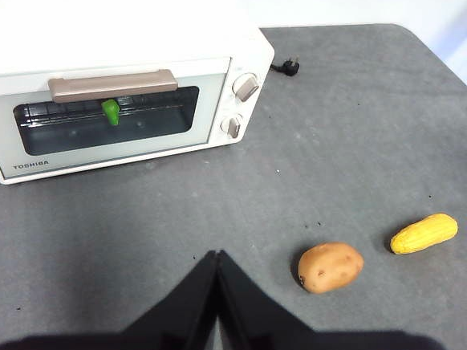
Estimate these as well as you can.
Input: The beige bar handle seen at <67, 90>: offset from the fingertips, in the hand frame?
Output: Left: 154 millimeters; up: 35 millimeters; forward: 281 millimeters
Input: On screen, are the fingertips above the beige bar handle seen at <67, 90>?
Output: No
